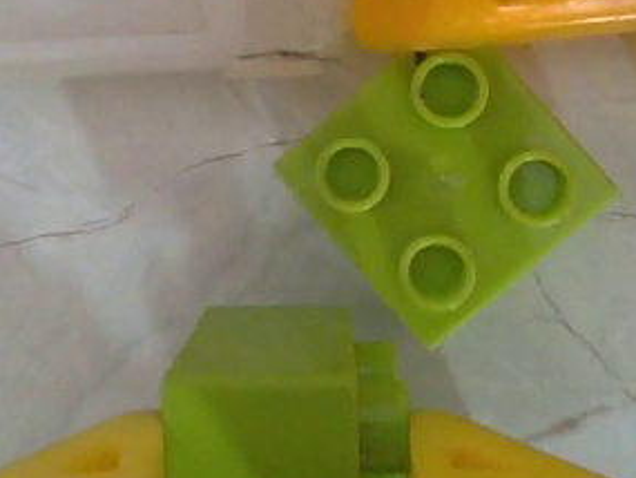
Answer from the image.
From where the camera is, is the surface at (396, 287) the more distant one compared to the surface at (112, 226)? no
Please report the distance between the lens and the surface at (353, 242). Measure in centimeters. roughly 11.4 cm
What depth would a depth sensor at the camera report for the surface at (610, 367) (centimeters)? roughly 13.3 cm
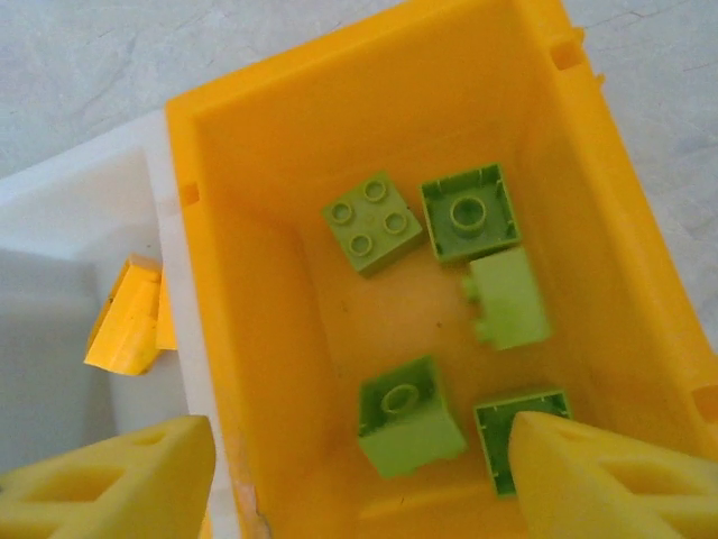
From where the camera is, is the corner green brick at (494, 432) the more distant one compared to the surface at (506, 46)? yes
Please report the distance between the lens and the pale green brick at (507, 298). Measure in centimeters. roughly 14.9 cm
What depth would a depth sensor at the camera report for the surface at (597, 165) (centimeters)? roughly 10.6 cm
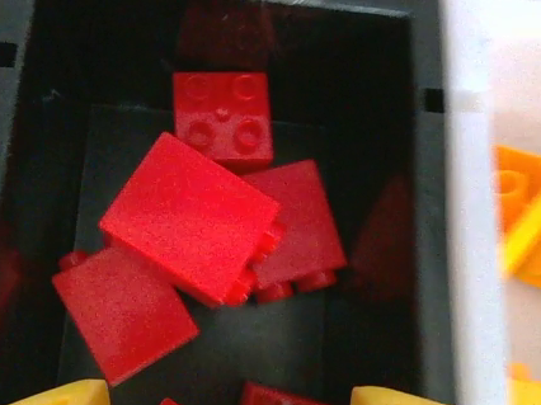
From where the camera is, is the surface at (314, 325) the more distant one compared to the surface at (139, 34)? yes
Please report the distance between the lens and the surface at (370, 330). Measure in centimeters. roughly 15.0 cm
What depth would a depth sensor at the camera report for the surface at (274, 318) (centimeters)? roughly 19.1 cm
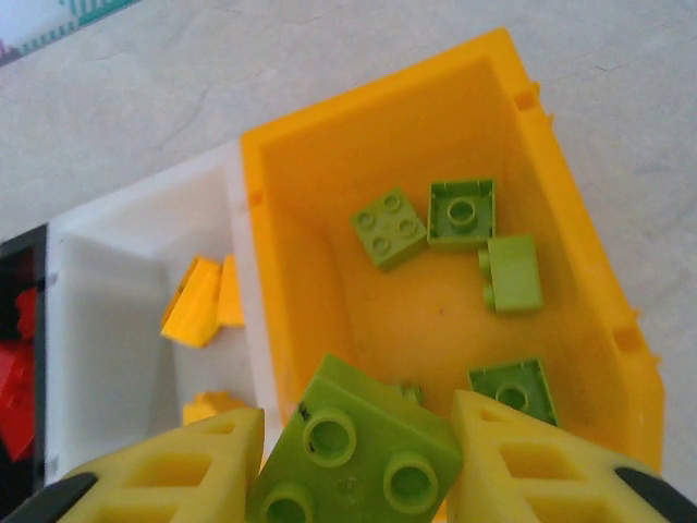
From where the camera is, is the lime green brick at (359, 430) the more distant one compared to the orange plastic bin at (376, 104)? no
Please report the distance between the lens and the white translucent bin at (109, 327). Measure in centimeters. roughly 22.7 cm
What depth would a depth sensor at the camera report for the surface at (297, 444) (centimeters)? roughly 7.6 cm
